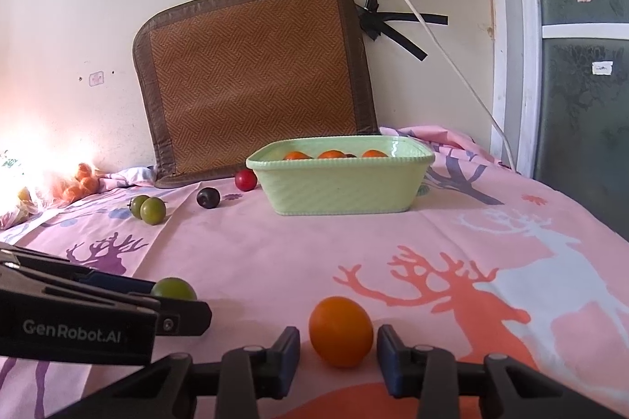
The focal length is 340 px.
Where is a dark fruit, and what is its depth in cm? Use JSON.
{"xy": [209, 197], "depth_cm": 33.1}
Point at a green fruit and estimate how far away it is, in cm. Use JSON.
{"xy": [174, 288], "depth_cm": 16.7}
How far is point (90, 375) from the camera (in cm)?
13.5
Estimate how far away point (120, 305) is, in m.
0.103
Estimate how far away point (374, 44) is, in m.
0.492
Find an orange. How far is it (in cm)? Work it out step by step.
Position in the image: (340, 327)
Edges: (341, 296), (341, 367)
Apparent size = 367 − 296 = 71 px
Physical size ≈ 2.9 cm
Distance = focal length × physical size / apparent size = 340 × 2.9 / 71 = 13.9 cm
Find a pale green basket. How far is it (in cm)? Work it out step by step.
Position in the image: (340, 185)
Edges: (257, 178), (425, 172)
Apparent size = √((425 − 257)² + (178 − 172)²) = 168 px
Physical size ≈ 14.3 cm
Distance = focal length × physical size / apparent size = 340 × 14.3 / 168 = 28.9 cm
